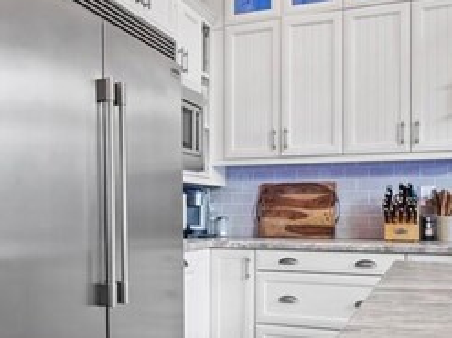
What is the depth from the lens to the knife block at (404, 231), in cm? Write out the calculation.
Edges: (383, 231), (420, 232)
Actual size across the view ≈ 21.1 cm
Apparent size = √((420 - 383)² + (232 - 231)²) = 37 px
Focal length ≈ 590 px
Distance = focal length · actual size / apparent size = 590 · 21.1 / 37 = 336.5 cm
